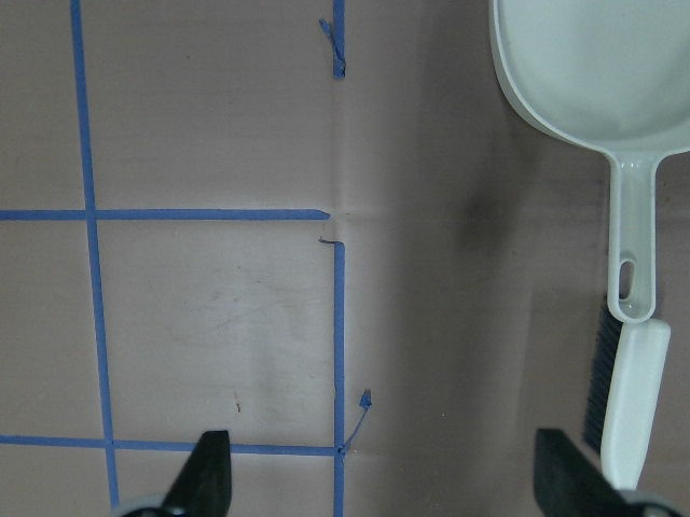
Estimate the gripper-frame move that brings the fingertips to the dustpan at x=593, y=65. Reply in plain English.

Getting the fingertips onto the dustpan at x=593, y=65 requires moving 200 mm to the right, 196 mm up and 301 mm forward.

